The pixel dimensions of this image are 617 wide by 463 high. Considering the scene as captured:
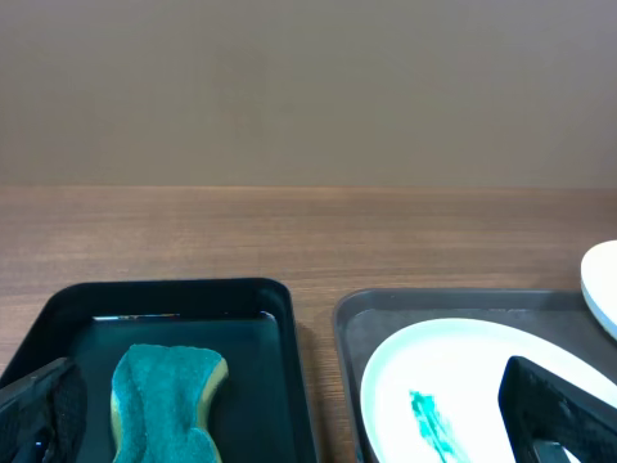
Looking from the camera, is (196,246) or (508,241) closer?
(196,246)

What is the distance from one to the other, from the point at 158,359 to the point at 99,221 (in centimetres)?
28.8

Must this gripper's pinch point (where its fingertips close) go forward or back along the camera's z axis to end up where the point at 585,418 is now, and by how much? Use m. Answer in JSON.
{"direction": "back", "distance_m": 0.025}

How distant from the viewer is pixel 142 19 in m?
0.47

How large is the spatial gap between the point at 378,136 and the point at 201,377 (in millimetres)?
429

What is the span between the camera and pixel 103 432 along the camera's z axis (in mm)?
256

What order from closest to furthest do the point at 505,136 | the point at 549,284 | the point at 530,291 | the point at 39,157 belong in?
the point at 530,291, the point at 549,284, the point at 39,157, the point at 505,136

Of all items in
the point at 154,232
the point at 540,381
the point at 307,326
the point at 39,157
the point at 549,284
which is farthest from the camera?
the point at 39,157

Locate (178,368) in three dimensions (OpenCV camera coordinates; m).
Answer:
(-0.084, 0.088, 0.266)

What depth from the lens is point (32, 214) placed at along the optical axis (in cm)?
50.1

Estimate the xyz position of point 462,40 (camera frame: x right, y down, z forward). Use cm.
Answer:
(19.5, -24.4, 53.7)

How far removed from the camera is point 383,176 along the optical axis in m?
0.62

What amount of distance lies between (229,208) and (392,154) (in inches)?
9.73

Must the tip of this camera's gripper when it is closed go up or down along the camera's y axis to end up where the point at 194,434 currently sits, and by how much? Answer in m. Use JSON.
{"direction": "down", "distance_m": 0.081}

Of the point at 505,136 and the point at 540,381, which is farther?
the point at 505,136

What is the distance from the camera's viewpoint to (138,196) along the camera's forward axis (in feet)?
1.83

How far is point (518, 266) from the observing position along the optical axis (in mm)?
465

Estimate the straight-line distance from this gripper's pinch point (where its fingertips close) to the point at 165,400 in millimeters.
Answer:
187

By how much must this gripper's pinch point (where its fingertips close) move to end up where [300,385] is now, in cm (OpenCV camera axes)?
(-0.1, 6.5, 17.3)

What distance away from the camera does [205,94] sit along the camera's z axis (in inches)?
20.78

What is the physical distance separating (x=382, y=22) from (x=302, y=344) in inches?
15.75

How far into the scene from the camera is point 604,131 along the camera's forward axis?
636 millimetres

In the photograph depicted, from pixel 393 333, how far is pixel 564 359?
126 mm

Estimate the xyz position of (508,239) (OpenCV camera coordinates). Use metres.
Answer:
(0.243, 0.010, 0.516)

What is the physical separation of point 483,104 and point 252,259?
1.288 ft

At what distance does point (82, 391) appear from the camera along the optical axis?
0.09 meters

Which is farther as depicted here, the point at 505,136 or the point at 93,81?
the point at 505,136
